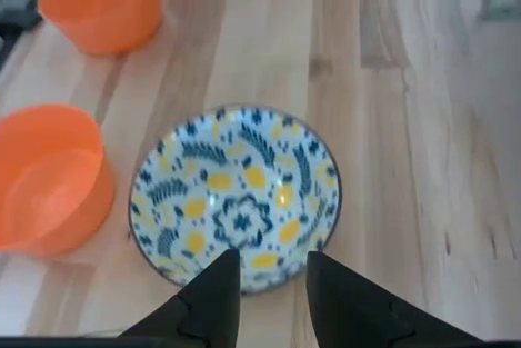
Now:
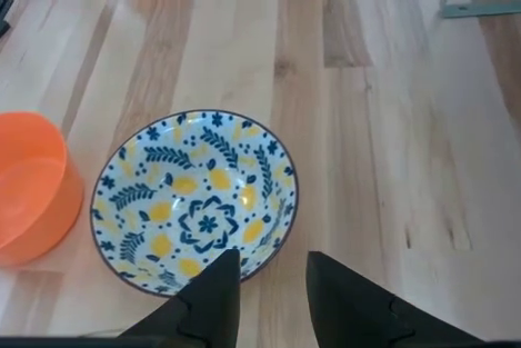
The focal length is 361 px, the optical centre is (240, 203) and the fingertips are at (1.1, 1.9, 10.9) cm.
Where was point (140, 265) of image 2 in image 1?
[176, 260]
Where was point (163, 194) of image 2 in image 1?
[198, 190]
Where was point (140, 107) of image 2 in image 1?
[172, 104]
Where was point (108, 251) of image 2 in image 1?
[146, 246]
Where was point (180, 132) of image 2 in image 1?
[218, 129]
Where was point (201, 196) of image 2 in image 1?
[236, 193]
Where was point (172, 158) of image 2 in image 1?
[208, 154]
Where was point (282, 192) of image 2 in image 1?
[323, 193]
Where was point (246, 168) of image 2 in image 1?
[282, 167]
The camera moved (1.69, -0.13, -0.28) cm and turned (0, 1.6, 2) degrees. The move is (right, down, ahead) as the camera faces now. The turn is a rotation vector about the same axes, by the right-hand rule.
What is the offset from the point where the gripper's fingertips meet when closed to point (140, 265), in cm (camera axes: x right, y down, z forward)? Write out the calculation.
In image 1: (176, 260)
Lens distortion: small
Corrected for the turn = (176, 260) rotated by (0, -1.6, -2) degrees = (168, 263)
Shift in x = 168 - 140 = 28 px
Pixels from centre = 168 - 240 = -72 px
Depth = (focal length × move right - pixels from centre × move ahead) / shift = (361 × 1.69 - (-72) × (-0.28)) / 28 = (610.09 - 20.16) / 28 = 589.93 / 28 = 21.1 cm
Right of the camera = (x - centre x) × depth / focal length = (140 - 240) × 21.1 / 361 = -5.8 cm
Down from the camera = (y - centre y) × depth / focal length = (265 - 203) × 21.1 / 361 = 3.6 cm
From the fingertips = (right, down, depth) - fingertips = (-5.8, 3.6, 21.1) - (1.1, 1.9, 10.9) = (-6.9, 1.7, 10.2) cm
Is that point where the fingertips would close? no
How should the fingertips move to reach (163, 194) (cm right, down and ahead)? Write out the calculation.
In image 1: (198, 190)
Lens distortion: small
Corrected for the turn = (198, 190) rotated by (0, -1.6, -2) degrees = (187, 192)
Shift in x = 187 - 163 = 24 px
Pixels from centre = 187 - 240 = -53 px
Depth = (focal length × move right - pixels from centre × move ahead) / shift = (361 × 1.69 - (-53) × (-0.28)) / 24 = (610.09 - 14.84) / 24 = 595.25 / 24 = 24.8 cm
Right of the camera = (x - centre x) × depth / focal length = (163 - 240) × 24.8 / 361 = -5.3 cm
Down from the camera = (y - centre y) × depth / focal length = (194 - 203) × 24.8 / 361 = -0.6 cm
From the fingertips = (right, down, depth) - fingertips = (-5.3, -0.6, 24.8) - (1.1, 1.9, 10.9) = (-6.4, -2.5, 13.9) cm
Is that point where the fingertips would close? no
